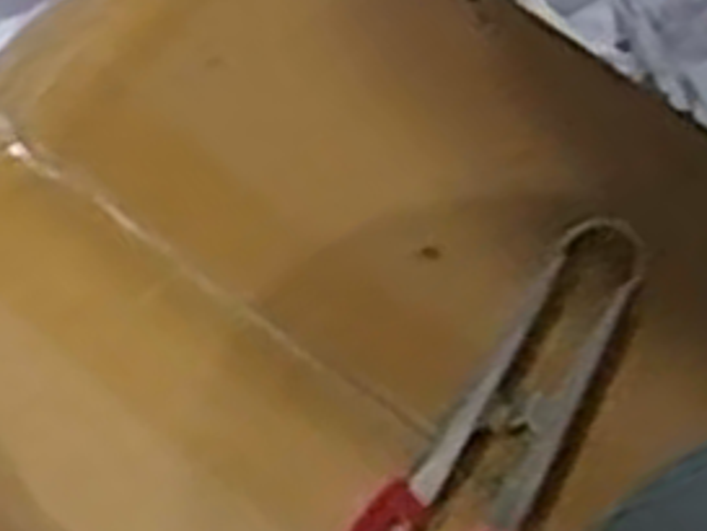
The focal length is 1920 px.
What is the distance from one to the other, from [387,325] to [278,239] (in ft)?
0.076

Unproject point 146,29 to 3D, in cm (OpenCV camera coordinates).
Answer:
(-3.5, -4.0, 32.7)

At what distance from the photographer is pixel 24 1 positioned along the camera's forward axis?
1199mm

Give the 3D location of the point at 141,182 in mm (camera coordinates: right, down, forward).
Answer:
(-35, -14, 316)

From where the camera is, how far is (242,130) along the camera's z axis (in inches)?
12.69

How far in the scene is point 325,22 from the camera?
33.2 centimetres

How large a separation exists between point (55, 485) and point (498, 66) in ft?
0.346

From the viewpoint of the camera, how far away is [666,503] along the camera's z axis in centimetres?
23.9

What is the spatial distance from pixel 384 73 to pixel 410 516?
82mm

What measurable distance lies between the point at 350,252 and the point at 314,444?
35 mm

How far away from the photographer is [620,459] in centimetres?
29.8

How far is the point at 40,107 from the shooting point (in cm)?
32.0

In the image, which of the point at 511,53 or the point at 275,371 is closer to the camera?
the point at 275,371

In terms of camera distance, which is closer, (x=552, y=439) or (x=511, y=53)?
(x=552, y=439)

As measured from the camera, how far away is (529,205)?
31.9cm

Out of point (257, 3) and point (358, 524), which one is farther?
point (257, 3)

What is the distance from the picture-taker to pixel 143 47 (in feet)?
1.067

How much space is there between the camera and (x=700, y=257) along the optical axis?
31.5cm

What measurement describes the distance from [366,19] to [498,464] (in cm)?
8.2

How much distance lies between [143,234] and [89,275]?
0.037 feet

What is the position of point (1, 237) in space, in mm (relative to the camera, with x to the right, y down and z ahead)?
(-57, -5, 310)
